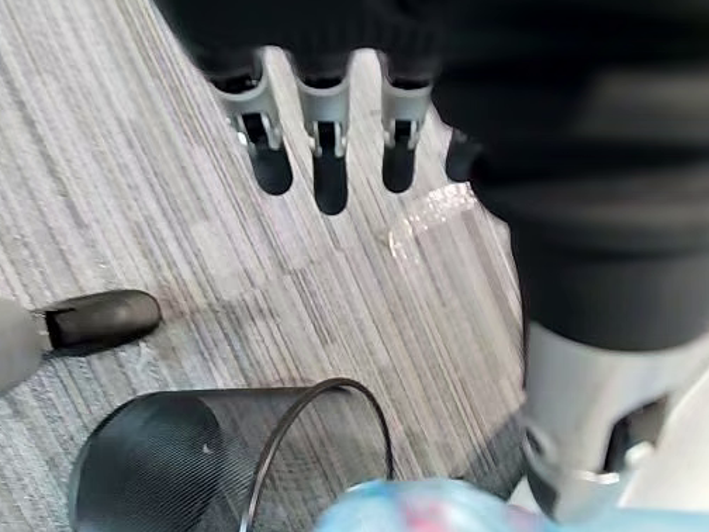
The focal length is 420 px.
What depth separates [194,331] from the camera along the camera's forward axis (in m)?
0.56

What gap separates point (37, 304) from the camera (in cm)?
48.9

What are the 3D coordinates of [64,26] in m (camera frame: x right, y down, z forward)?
(-0.347, -0.287, 0.534)

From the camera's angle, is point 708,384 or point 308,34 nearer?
point 308,34

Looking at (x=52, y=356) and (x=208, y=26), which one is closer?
(x=208, y=26)

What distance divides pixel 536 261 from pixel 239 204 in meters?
0.58

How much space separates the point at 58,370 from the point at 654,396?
0.58 meters

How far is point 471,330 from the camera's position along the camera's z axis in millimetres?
766

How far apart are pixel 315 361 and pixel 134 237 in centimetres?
28.9

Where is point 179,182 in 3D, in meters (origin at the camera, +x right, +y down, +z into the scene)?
(-0.227, -0.109, 0.571)

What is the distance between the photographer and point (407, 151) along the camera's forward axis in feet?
0.53

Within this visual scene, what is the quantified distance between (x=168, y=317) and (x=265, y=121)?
463 millimetres

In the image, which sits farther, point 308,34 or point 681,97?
point 308,34

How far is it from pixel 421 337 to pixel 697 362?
0.40 m

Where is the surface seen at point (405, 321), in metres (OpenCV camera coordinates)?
(0.087, 0.092, 0.700)

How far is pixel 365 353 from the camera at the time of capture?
0.66 m

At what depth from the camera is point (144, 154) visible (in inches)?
21.89

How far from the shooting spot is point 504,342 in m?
0.80

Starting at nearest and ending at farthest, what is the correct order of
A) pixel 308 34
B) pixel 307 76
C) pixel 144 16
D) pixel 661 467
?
pixel 308 34
pixel 307 76
pixel 661 467
pixel 144 16

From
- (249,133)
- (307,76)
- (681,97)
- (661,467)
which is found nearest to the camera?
(681,97)

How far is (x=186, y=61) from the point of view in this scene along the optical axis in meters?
0.59

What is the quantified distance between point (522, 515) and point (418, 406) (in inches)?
20.82

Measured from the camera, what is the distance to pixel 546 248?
0.06 meters
